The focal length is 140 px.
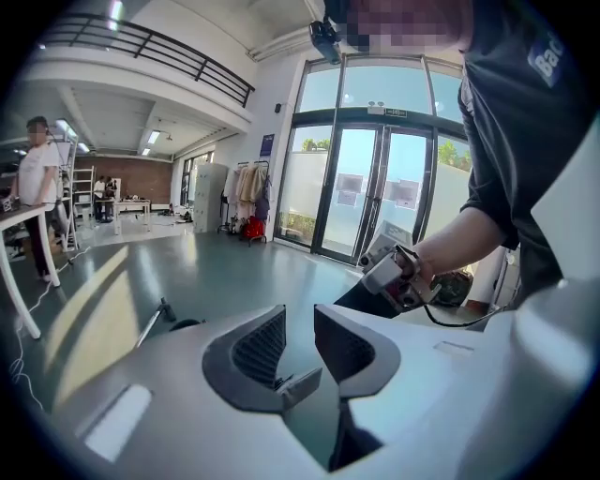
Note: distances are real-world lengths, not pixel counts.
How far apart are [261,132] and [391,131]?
2441 mm

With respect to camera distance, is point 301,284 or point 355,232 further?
point 355,232

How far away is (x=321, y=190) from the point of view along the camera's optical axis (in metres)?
2.418

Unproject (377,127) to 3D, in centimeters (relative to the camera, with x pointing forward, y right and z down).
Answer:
(178.7, 125.8, -179.3)

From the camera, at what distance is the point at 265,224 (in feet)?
8.771

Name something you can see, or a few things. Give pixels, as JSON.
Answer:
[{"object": "person", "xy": [37, 188]}]

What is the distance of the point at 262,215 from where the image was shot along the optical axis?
2395 millimetres

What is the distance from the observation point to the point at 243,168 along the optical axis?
7.520 ft

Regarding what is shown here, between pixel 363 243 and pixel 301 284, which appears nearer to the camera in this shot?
pixel 301 284

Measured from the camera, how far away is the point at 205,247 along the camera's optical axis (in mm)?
2004

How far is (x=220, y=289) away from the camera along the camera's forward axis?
1196 millimetres

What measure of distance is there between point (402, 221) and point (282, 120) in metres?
2.774

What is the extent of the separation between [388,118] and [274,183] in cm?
229.4

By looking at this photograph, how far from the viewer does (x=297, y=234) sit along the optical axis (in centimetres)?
278.6

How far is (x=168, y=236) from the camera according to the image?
2.076m

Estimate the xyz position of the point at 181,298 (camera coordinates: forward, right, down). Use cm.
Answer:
(92.5, -98.8, 50.7)

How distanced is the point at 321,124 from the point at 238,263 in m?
2.796

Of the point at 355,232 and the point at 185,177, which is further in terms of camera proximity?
the point at 185,177
